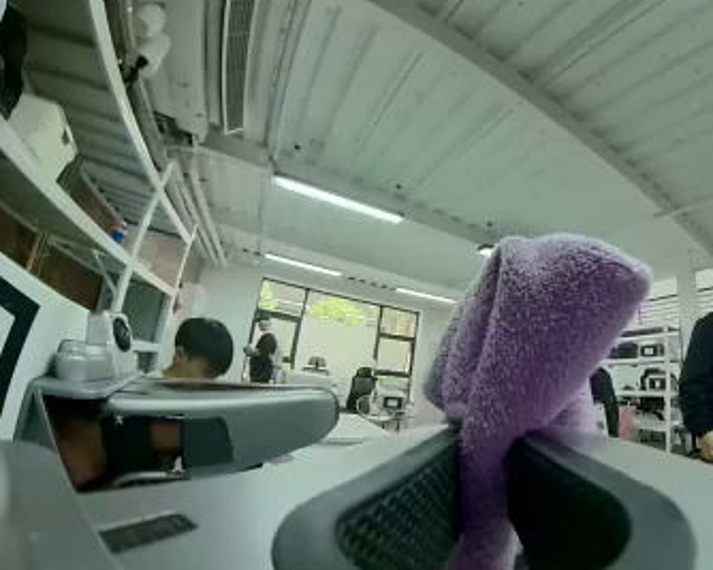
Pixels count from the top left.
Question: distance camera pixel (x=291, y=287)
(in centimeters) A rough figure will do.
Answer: About 561 centimeters.

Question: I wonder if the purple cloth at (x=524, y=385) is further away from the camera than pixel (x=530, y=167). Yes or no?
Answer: No.

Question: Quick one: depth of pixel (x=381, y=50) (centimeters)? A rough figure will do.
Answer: About 189 centimeters.

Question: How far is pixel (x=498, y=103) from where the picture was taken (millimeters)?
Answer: About 1988 millimeters.

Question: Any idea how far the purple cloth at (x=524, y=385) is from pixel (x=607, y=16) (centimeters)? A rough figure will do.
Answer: About 220 centimeters.

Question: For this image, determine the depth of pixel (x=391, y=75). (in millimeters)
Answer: About 2076 millimeters.

